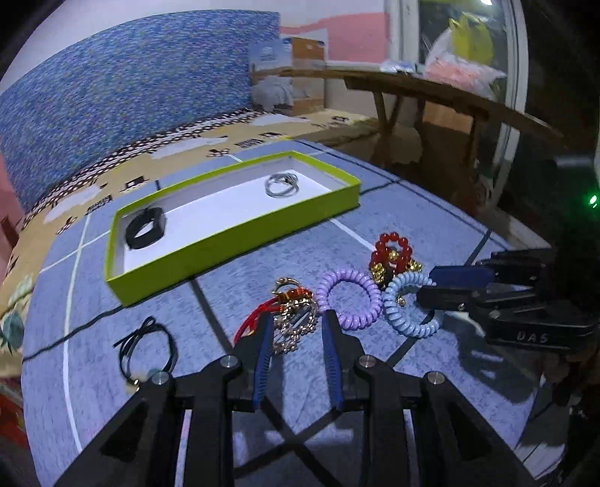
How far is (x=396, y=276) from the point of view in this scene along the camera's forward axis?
0.166 meters

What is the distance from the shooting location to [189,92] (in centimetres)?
101.3

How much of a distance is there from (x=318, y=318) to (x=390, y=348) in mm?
55

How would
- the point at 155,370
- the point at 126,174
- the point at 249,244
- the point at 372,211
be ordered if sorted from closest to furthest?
the point at 155,370, the point at 249,244, the point at 372,211, the point at 126,174

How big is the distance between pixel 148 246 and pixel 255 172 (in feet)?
0.614

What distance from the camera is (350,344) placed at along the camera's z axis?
0.090 metres

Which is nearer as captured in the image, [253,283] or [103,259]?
[253,283]

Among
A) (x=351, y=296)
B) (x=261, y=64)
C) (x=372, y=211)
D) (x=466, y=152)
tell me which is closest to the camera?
(x=351, y=296)

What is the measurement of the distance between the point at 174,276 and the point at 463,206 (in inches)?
53.50

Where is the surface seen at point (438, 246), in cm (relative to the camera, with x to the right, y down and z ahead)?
(15.1, -1.2, 21.3)

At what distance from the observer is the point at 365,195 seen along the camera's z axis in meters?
0.288

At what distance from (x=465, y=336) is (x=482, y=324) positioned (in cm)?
4.3

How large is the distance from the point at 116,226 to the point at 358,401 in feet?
0.968

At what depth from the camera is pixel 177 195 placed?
0.276 m

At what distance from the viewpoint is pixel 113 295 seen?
0.172 meters

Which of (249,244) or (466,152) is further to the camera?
(466,152)

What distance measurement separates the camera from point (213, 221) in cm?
25.1

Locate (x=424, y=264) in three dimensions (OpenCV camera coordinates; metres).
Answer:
(0.121, 0.007, 0.195)

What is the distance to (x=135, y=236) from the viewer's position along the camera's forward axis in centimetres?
23.8

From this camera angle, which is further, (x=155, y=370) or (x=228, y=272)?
(x=228, y=272)

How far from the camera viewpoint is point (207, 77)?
1017 millimetres

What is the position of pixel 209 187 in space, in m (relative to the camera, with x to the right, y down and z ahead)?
(-0.122, -0.098, 0.297)

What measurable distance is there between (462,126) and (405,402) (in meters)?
1.366
